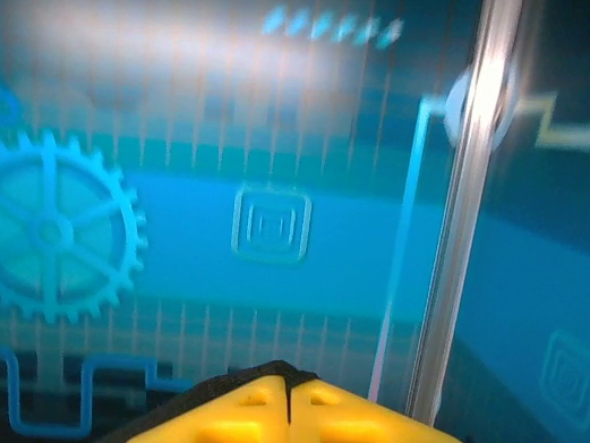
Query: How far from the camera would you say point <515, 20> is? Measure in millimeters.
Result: It's about 589 mm away.
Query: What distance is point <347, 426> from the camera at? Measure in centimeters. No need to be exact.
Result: That's 7 cm.
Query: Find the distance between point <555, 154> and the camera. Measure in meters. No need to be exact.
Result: Roughly 0.49 m.
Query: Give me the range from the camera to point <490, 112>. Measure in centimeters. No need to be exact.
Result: About 62 cm from the camera.
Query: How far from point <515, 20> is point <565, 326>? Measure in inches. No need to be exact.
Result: I get 16 in.
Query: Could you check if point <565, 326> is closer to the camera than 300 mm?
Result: no
